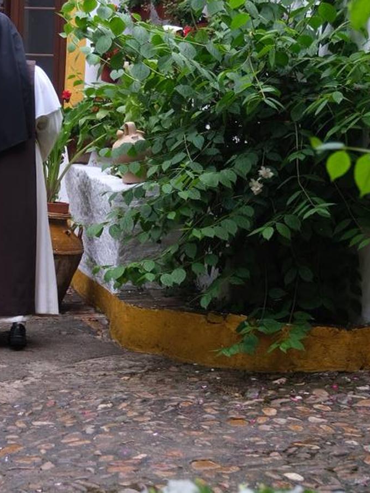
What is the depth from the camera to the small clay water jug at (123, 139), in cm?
629.3
